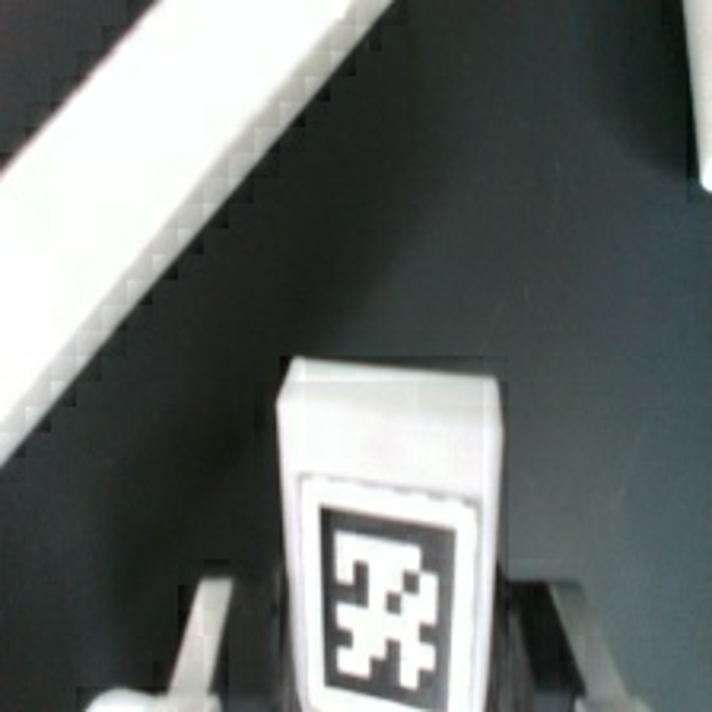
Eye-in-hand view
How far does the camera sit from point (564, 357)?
14.9 cm
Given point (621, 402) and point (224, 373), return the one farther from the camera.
Point (621, 402)
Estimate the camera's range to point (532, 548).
14.8 cm
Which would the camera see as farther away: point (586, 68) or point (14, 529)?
Point (586, 68)
